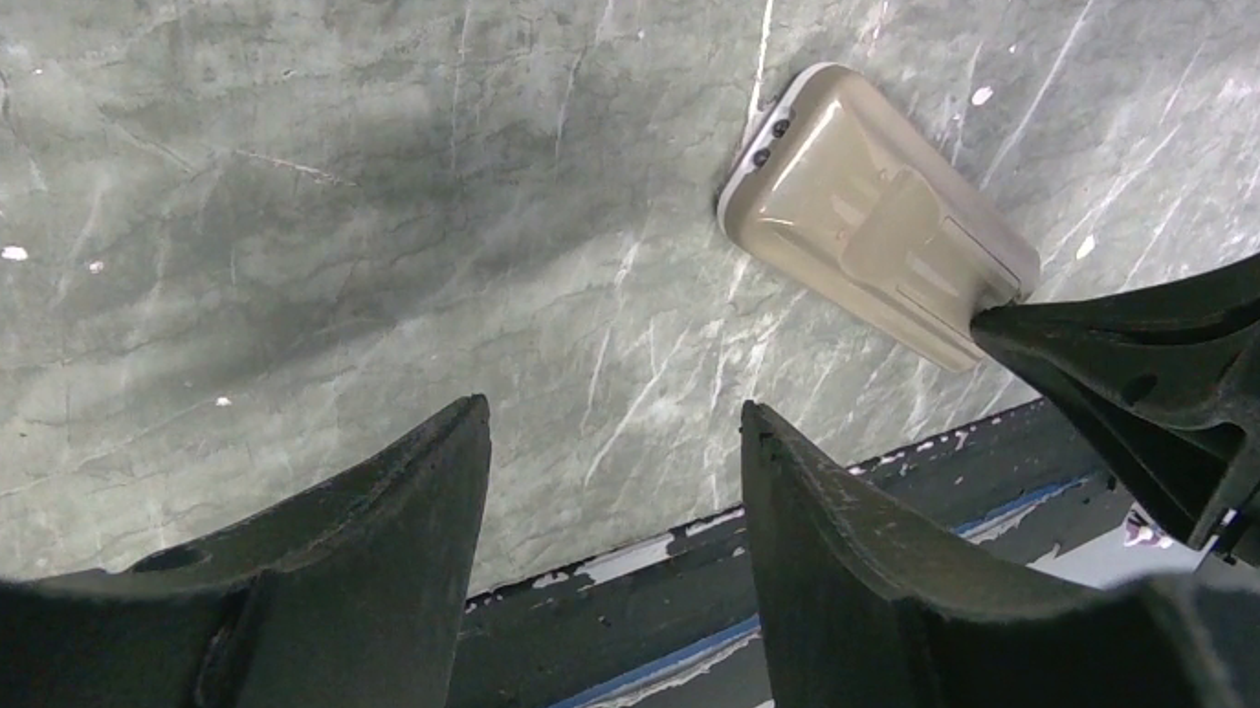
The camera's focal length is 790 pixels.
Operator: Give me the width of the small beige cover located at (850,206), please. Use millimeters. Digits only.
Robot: 46
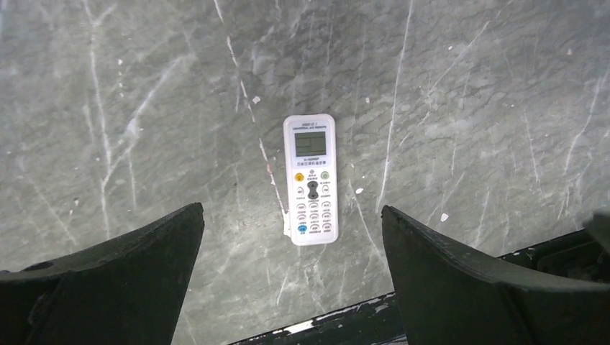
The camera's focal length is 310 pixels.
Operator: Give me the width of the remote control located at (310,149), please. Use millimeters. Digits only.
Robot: 48
